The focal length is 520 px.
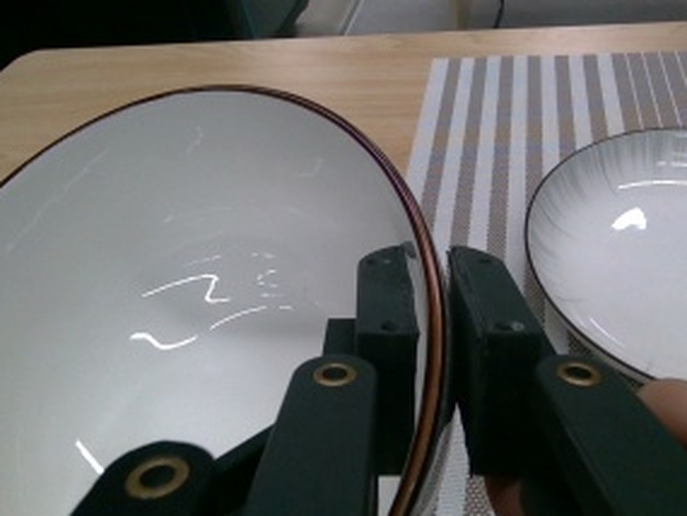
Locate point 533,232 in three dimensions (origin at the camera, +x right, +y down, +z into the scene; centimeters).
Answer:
(10.3, -1.4, 27.6)

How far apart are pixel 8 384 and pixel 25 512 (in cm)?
3.8

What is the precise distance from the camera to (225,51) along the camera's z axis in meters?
0.559

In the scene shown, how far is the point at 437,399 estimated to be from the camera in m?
0.079

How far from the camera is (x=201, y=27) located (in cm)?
148.1

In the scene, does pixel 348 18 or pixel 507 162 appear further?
pixel 348 18

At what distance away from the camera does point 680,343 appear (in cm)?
24.1

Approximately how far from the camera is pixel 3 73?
632 millimetres

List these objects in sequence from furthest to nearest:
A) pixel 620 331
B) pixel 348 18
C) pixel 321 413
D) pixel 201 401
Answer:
1. pixel 348 18
2. pixel 620 331
3. pixel 201 401
4. pixel 321 413

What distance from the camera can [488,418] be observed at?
7.6cm

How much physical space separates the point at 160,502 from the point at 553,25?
72.89 inches

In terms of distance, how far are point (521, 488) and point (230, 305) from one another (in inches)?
4.77

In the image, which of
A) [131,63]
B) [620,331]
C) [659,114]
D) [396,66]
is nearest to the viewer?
[620,331]

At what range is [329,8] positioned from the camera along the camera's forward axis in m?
2.131

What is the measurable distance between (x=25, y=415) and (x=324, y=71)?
1.329 feet

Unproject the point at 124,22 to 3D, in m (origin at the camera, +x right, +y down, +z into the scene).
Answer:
(-0.559, -0.604, 1.387)

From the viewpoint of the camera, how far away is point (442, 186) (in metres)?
0.356

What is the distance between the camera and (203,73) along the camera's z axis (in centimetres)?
53.4

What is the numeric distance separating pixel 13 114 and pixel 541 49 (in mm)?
519

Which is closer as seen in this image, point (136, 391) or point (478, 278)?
point (478, 278)

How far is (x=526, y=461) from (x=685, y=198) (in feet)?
0.951

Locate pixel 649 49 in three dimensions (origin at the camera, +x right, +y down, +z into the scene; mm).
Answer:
(257, -175, 418)

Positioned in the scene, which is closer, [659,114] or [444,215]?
[444,215]
